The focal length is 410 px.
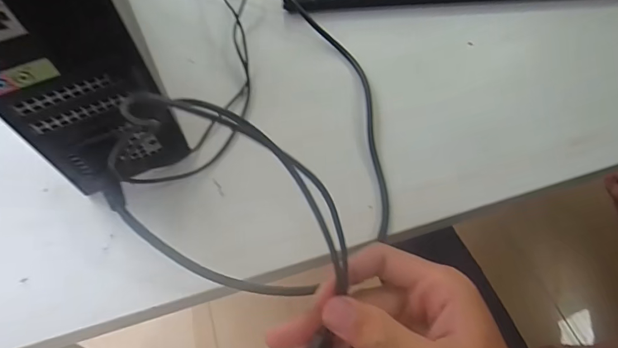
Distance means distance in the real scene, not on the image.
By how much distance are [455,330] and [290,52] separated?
1.062 feet

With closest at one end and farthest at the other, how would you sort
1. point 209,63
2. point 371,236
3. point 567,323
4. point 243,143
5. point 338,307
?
point 338,307 < point 371,236 < point 243,143 < point 209,63 < point 567,323

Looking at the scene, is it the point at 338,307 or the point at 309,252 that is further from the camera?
the point at 309,252

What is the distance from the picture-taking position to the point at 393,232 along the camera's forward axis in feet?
1.070

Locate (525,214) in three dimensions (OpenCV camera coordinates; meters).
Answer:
(0.621, 0.113, 1.132)

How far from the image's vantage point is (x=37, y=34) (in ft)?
0.777

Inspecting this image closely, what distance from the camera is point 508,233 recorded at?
1.170 metres

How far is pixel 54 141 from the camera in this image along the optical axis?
30.1cm

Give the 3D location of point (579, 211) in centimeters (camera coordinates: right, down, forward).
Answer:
(80.6, 11.0, 116.7)

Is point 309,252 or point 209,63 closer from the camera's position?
point 309,252

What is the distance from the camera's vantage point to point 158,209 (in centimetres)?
34.5

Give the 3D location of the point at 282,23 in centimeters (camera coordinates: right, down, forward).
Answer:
(-3.0, -17.3, 45.2)

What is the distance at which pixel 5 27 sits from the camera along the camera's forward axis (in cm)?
22.6

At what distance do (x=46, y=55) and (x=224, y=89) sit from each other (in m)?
0.187

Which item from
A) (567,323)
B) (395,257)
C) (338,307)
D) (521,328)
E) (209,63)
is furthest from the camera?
(521,328)

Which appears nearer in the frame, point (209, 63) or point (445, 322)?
point (445, 322)

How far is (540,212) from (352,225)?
100.2 cm

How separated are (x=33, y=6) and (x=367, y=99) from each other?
26.4 centimetres

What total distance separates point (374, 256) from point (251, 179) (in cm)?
16.4

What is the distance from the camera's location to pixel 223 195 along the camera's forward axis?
35.8 centimetres

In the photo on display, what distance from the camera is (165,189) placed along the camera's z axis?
1.167 feet

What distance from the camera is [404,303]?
234 millimetres

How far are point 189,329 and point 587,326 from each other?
97.3 cm
